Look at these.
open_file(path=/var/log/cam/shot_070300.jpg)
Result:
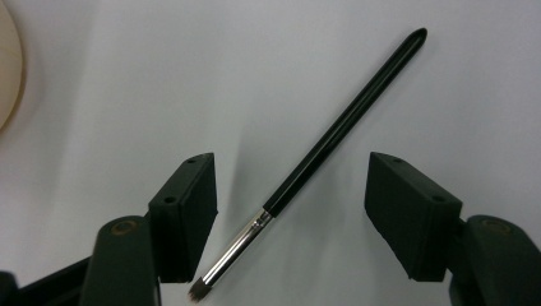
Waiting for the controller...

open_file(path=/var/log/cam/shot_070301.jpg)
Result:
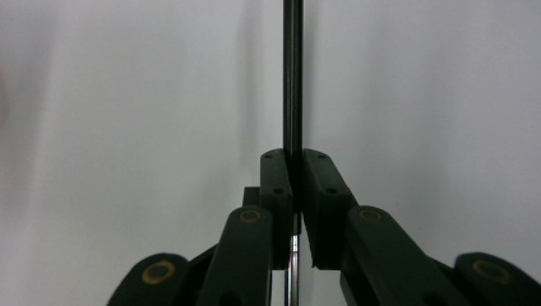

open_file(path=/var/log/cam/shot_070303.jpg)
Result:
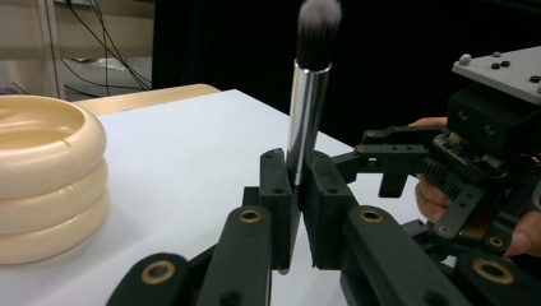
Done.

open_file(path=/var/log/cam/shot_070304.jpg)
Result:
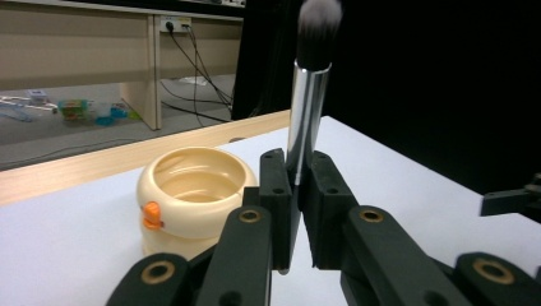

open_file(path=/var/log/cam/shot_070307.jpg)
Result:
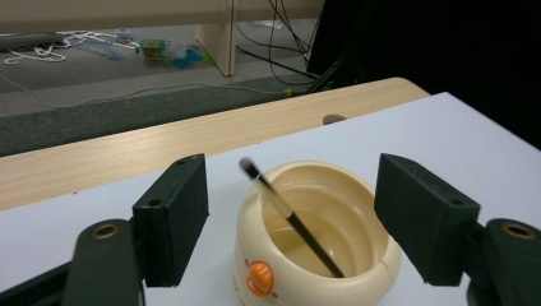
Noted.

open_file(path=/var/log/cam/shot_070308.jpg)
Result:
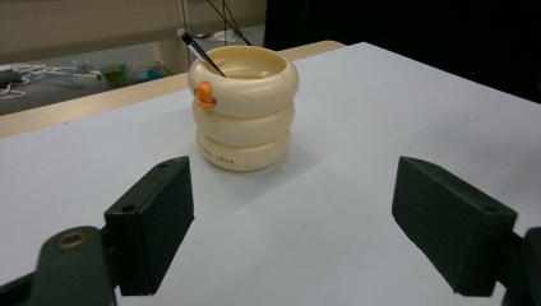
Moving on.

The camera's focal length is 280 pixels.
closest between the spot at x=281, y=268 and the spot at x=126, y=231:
the spot at x=126, y=231
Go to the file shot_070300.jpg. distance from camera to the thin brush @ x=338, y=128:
4.7 inches
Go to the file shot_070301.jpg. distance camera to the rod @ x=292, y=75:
3.7 inches
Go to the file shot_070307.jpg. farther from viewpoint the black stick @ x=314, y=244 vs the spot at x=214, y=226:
the spot at x=214, y=226
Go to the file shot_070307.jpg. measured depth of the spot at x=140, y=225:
2.7 inches
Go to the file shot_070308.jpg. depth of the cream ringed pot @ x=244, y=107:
8.9 inches
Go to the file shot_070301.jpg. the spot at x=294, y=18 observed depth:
3.6 inches
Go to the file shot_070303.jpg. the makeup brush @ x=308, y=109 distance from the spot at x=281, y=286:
8.5 inches
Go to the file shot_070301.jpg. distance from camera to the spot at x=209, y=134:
5.3 inches
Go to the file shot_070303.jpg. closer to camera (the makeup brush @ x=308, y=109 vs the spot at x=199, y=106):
the makeup brush @ x=308, y=109
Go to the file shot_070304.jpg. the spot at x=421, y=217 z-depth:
15.8 inches
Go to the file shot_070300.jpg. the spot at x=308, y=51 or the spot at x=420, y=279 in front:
the spot at x=420, y=279
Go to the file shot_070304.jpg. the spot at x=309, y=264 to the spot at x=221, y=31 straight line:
62.9 inches
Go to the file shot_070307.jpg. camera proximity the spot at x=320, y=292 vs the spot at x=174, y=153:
the spot at x=320, y=292
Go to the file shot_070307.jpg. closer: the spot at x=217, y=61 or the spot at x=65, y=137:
the spot at x=65, y=137
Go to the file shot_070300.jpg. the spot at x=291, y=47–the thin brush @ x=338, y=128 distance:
1.7 inches
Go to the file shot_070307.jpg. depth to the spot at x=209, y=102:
58.8 inches
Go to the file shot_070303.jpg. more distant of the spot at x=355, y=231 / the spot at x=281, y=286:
the spot at x=281, y=286
